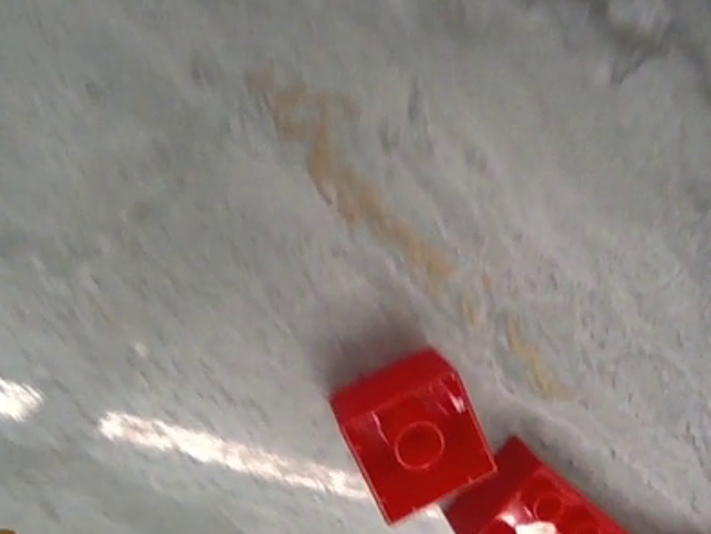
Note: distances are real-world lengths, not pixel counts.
Q: Please compute the straight-line distance between pixel (456,500) and pixel (113,40).
A: 15.0 centimetres
Q: Where along the depth axis is pixel (216,294), counting from the camera?
A: 18.0 centimetres
Q: In this photo, does pixel (702,466) lie less than 10 centimetres from the point the shot was taken from?
A: no
Q: Guess how far pixel (663,156) is from the lens.
A: 19.6 centimetres
Q: Is pixel (113,40) nearer the camera than pixel (587,265), or is it the reverse?
A: pixel (113,40)
